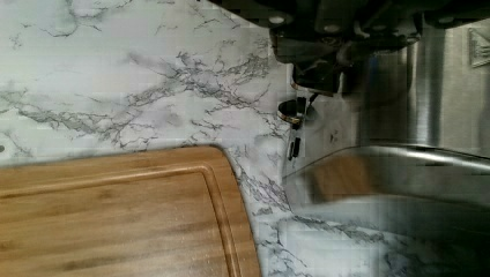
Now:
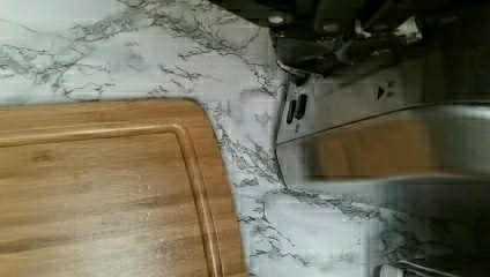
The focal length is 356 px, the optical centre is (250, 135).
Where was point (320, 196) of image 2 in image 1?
[328, 222]
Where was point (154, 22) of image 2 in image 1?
[186, 88]
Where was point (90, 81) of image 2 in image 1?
[140, 136]
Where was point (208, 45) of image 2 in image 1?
[228, 102]
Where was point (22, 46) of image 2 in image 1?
[90, 113]
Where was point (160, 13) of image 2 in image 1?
[190, 80]
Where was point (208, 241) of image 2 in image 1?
[231, 261]
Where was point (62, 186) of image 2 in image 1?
[120, 217]
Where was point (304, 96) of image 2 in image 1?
[298, 139]
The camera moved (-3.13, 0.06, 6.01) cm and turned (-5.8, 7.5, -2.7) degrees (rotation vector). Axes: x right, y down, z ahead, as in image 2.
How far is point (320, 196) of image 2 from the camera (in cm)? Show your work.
Same point in image 1: (328, 222)
Lens distortion: small
With the camera's turn undone = (328, 222) rotated by (5.8, -7.5, 2.7) degrees = (276, 186)
Parallax in x = 276 − 320 = -44 px
Pixels from centre = 276 − 250 = 26 px
Depth = (focal length × move right − pixels from centre × move ahead) / parallax = (356 × (-3.13) − 26 × 6.01) / (-44) = (-1114.28 − 156.26) / (-44) = -1270.54 / (-44) = 28.9 cm
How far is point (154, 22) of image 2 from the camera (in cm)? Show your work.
Same point in image 1: (186, 88)
Lens distortion: small
With the camera's turn undone = (186, 88) rotated by (5.8, -7.5, 2.7) degrees = (138, 44)
Parallax in y = 44 − 22 = 22 px
Pixels from centre = 44 − 135 = -91 px
Depth = (focal length × move down − pixels from centre × move ahead) / parallax = (356 × 0.06 − (-91) × 6.01) / 22 = (21.36 − (-546.91)) / 22 = 568.27 / 22 = 25.8 cm
